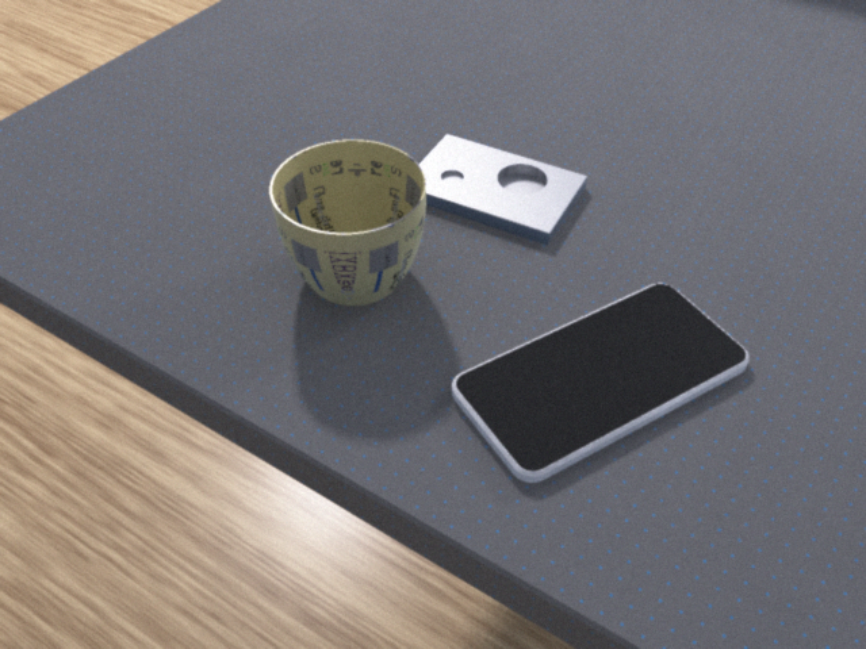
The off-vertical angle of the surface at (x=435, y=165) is 90 deg.
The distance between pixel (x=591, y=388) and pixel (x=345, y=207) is 7.3 inches.
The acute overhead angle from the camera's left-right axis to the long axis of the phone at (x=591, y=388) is 31 deg.
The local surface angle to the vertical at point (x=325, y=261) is 5 deg.
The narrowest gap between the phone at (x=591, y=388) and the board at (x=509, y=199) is 2.5 inches.
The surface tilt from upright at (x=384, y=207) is 16 deg.
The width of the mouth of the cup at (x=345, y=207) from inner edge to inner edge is 3.2 inches.
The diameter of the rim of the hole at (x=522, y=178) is 1.3 inches.
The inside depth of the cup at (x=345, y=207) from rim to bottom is 2.5 inches.
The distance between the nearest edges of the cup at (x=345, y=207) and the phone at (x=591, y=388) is 2.6 inches.
